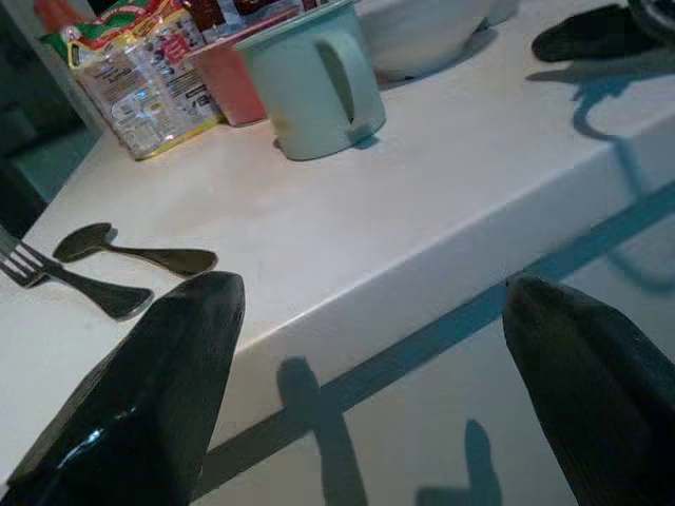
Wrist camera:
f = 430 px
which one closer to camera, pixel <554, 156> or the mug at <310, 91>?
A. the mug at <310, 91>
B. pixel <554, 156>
B
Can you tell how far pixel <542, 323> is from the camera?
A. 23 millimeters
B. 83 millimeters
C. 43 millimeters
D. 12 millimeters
B
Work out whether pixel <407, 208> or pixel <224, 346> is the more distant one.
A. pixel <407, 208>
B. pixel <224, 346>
A
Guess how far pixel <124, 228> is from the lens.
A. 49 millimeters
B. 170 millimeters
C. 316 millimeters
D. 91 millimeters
C
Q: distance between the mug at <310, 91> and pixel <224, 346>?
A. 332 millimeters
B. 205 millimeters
B
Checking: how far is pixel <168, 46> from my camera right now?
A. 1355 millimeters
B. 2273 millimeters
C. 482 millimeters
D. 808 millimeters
C
